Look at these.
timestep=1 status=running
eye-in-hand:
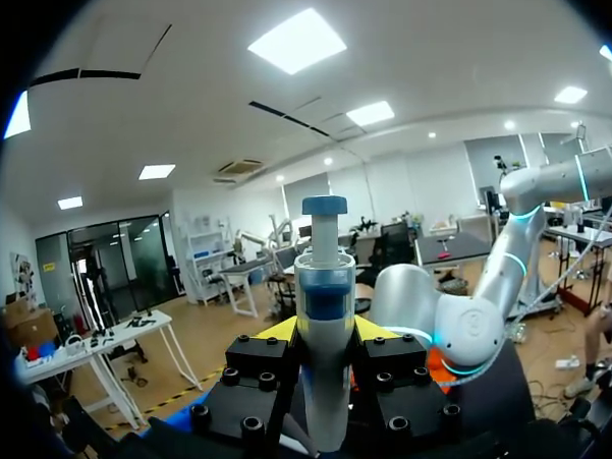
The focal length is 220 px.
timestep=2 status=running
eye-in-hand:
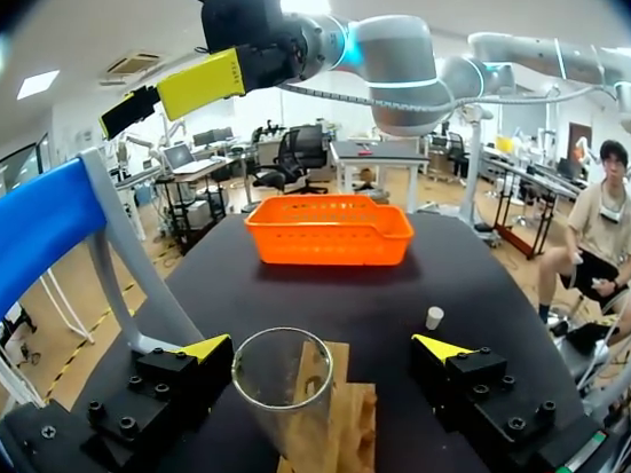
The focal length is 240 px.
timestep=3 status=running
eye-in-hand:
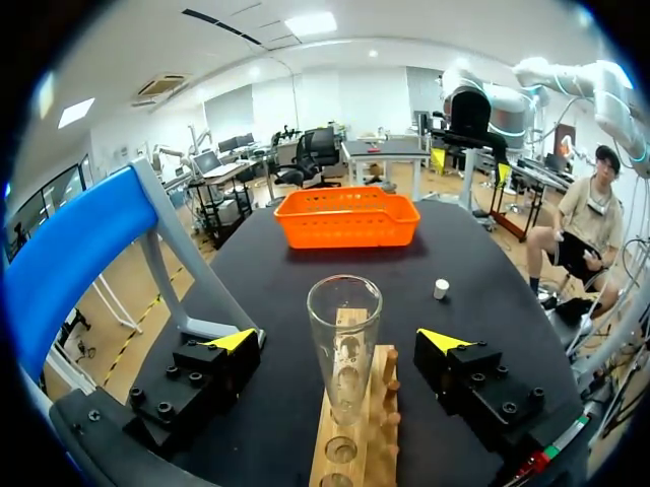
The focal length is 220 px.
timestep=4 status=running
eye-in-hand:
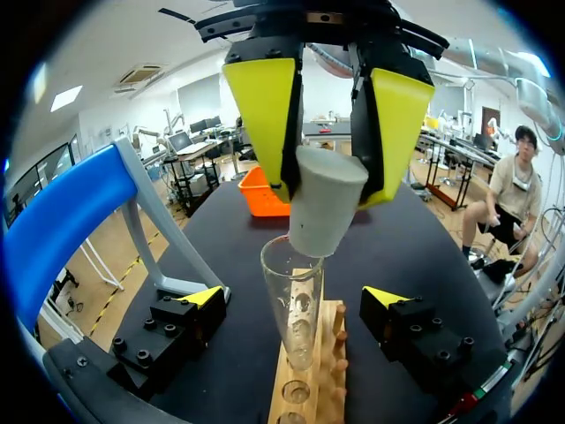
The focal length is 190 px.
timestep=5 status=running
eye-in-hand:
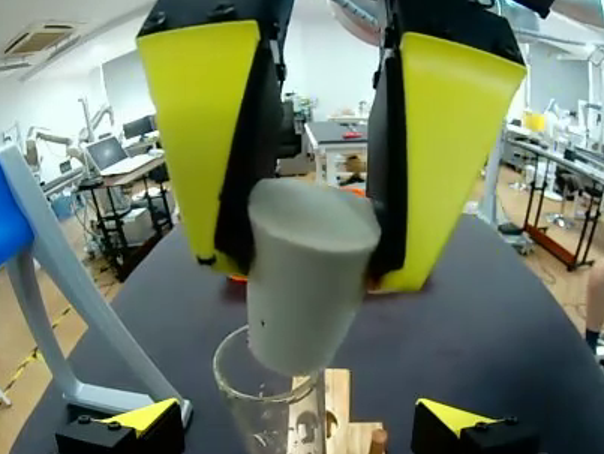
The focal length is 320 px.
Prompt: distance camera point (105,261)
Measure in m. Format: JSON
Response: {"value_m": 2.33}

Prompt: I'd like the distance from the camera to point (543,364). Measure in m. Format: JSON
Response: {"value_m": 0.26}

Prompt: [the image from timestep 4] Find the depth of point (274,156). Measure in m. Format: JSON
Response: {"value_m": 0.07}

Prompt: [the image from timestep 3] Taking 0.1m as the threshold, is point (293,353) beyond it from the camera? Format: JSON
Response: {"value": true}

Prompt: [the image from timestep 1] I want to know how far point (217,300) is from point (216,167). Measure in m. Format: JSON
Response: {"value_m": 2.73}

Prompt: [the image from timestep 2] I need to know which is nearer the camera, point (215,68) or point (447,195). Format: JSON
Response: {"value": "point (215,68)"}

